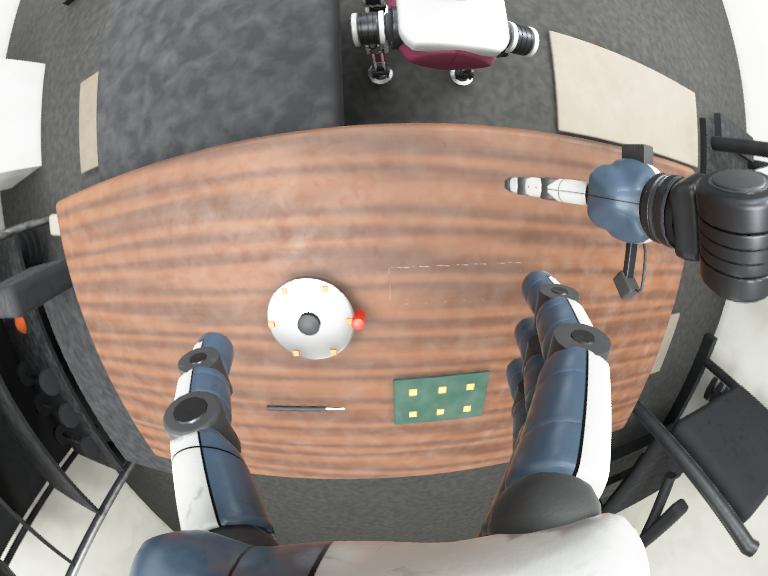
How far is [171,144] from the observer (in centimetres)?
51.0

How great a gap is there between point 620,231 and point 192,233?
0.61m

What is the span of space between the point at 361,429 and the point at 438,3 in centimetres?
99.5

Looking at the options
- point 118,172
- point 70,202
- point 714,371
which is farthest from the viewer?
point 714,371

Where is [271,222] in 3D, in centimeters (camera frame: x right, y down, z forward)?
(-18.5, -10.8, 47.3)

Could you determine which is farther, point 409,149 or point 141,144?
point 141,144

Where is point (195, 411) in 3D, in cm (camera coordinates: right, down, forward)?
(-5.8, 3.8, 7.7)

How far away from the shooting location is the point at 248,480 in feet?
0.21

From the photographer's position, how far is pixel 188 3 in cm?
37.8

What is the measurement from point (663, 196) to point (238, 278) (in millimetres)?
588

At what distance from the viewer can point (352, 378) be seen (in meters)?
0.59

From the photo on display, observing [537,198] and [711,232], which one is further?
[537,198]

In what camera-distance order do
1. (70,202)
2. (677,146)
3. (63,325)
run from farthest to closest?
(677,146)
(63,325)
(70,202)

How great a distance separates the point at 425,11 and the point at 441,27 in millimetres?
55

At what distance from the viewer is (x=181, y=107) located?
481mm

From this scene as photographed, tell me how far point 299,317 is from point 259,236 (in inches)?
6.06

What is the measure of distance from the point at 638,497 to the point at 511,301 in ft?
8.56

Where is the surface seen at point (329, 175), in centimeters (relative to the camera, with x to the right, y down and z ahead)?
(-8.5, -17.5, 45.0)

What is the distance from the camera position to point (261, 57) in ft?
1.51

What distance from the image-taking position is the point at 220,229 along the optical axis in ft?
1.55

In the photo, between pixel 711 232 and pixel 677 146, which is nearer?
pixel 711 232

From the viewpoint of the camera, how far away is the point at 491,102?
1.04m

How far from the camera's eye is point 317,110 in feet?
1.68
